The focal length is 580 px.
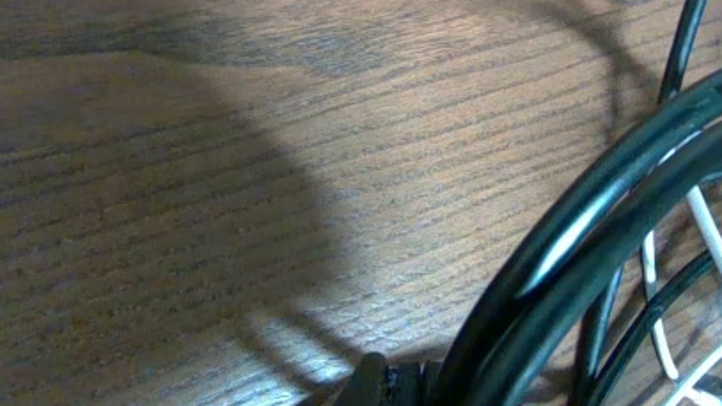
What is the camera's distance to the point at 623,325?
0.15 metres

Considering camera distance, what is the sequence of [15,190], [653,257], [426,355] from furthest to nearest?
[653,257], [426,355], [15,190]

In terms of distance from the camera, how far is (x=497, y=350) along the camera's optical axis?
0.07m

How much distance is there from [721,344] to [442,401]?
13.9 centimetres

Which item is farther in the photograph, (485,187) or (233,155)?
(485,187)

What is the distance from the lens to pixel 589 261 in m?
0.07

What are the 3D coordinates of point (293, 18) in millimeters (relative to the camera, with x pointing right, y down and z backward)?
(-14, -38, -120)

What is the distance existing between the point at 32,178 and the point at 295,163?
0.05 m

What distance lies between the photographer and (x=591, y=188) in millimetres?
72

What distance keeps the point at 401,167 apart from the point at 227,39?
1.76 inches

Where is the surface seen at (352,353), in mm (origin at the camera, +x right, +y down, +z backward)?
(-2, 32, -125)

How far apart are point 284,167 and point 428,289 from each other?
4.3 centimetres

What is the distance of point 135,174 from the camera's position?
0.11m

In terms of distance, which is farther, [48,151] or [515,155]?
[515,155]

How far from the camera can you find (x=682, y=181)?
7.3cm

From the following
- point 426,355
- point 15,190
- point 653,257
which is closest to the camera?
point 15,190

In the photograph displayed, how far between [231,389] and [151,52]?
0.216 feet

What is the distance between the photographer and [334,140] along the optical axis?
123 millimetres

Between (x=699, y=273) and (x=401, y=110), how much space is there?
102 mm

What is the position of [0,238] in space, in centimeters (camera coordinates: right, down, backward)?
(-6.0, 0.6, -10.3)

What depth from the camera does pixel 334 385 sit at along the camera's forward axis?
0.406ft

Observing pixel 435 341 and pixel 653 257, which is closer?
pixel 435 341

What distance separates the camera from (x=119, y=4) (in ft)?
0.35
